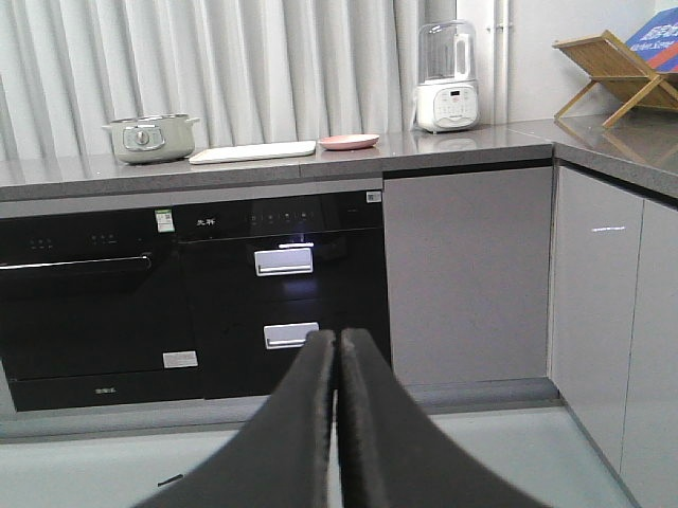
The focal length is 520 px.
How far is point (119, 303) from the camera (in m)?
1.56
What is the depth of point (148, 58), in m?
1.98
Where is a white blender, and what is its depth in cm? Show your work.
Location: (447, 80)
Edges: (447, 20), (447, 130)
Size in pixels = 130 − 20 = 110 px
Physical size ≈ 37.2 cm
Depth = focal length × physical size / size in pixels = 520 × 37.2 / 110 = 175.9 cm
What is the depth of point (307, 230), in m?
1.50
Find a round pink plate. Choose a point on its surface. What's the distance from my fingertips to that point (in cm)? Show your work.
Where the fingertips would meet: pixel (338, 369), depth ≈ 12.0 cm
Round pink plate: pixel (350, 140), depth ≈ 165.4 cm
Forward = object depth − fingertip depth = 165.4 − 12.0 = 153.4 cm
Right of the fingertips ≈ 3.7 cm
Down from the fingertips ≈ -34.0 cm
Total distance = √(forward² + right² + down²) = √(153.4² + 3.7² + (-34.0)²) = 157.2 cm
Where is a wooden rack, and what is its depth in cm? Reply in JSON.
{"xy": [619, 69], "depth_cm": 161.8}
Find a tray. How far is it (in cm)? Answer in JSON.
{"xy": [252, 150], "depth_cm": 173.4}
